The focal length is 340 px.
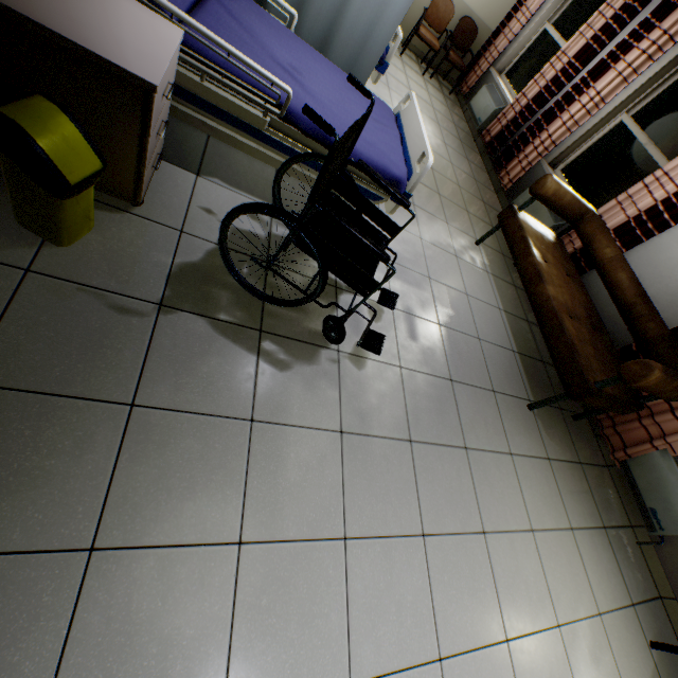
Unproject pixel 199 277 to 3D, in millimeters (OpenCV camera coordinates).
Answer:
(-746, -332, 1814)

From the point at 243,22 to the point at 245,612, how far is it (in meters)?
2.95

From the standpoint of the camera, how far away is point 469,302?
326 cm

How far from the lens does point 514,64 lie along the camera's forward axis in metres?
5.77

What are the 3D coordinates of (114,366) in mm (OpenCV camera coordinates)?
(-933, 112, 1411)

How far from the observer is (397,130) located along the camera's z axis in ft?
8.52

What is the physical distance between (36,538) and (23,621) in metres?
0.21

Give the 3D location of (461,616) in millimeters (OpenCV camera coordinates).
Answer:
(626, 1418, 1735)

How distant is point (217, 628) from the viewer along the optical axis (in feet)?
3.97

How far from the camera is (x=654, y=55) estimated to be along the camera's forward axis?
3645mm

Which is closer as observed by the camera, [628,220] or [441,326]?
[441,326]

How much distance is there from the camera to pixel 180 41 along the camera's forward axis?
59.3 inches

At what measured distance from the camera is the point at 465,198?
4457mm

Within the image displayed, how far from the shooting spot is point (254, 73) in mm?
1797

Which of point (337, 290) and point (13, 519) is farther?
point (337, 290)

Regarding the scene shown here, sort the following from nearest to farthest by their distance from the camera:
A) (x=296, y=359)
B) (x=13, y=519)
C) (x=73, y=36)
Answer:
(x=13, y=519) < (x=73, y=36) < (x=296, y=359)

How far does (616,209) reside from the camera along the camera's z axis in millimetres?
3602

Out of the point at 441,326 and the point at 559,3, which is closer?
the point at 441,326

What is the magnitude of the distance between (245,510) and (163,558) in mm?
323

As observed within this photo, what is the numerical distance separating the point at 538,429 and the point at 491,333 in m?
0.93

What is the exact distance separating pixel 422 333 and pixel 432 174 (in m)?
2.62

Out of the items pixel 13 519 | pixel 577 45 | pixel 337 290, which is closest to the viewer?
pixel 13 519

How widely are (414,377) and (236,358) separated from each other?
1240 mm
